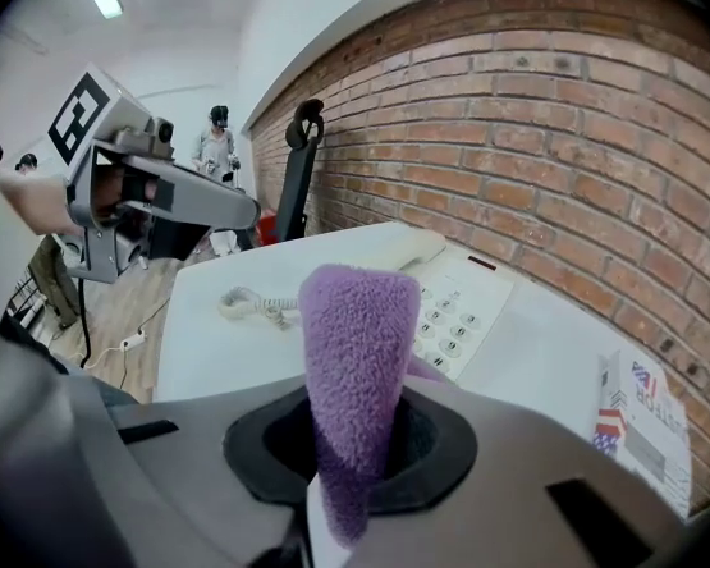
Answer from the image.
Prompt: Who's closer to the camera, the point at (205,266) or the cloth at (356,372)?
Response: cloth at (356,372)

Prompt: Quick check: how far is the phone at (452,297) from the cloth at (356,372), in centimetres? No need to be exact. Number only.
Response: 17

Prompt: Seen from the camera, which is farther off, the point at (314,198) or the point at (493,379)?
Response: point at (314,198)

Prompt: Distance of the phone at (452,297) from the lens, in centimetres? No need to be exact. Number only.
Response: 19

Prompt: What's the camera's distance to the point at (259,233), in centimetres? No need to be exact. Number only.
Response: 151

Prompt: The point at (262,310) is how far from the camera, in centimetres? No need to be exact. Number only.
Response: 22

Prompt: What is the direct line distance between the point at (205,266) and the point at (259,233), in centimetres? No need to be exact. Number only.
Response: 135

